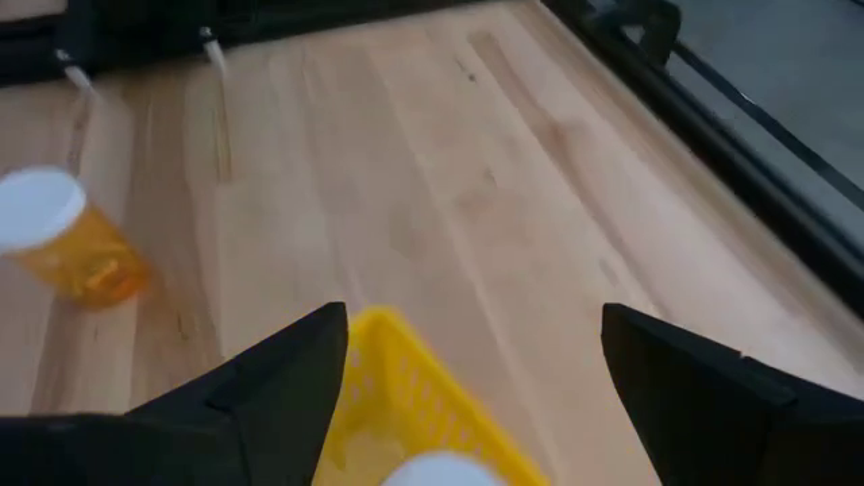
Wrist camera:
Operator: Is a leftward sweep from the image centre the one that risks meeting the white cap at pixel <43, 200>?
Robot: Yes.
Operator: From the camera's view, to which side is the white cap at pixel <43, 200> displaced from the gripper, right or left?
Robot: Left.
